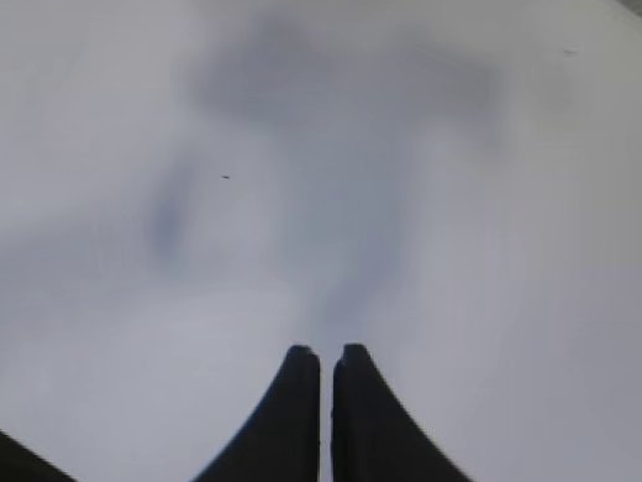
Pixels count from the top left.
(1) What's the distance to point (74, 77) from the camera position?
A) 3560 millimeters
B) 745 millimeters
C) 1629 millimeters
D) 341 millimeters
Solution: D
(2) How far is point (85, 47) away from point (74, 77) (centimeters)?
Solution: 1.8 centimeters
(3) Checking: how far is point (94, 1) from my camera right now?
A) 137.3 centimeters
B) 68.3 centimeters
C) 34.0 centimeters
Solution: C
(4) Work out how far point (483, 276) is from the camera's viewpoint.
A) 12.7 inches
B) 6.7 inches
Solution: A
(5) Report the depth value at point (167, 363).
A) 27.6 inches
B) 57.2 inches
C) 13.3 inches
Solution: C
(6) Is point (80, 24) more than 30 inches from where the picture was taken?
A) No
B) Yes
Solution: A
